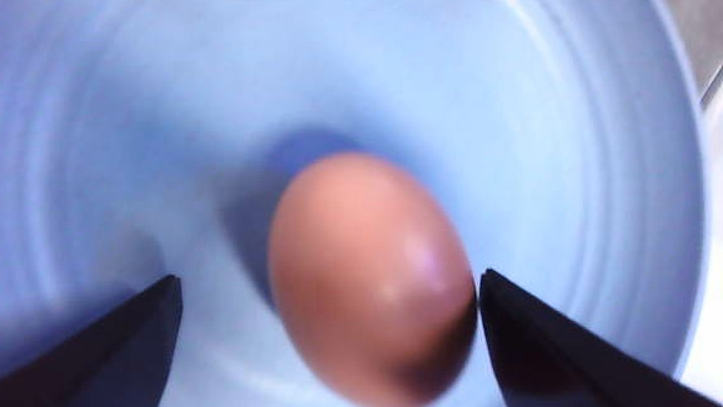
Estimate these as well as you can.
What camera-frame translation would place the plate near [164, 29] exactly where the egg near [375, 294] is (left/right, up/down, forward/back)? Measure in millimetres. right by 54, then down by 61, then back by 36
In the robot's view, is the egg narrower than 90 millimeters? Yes or no? yes
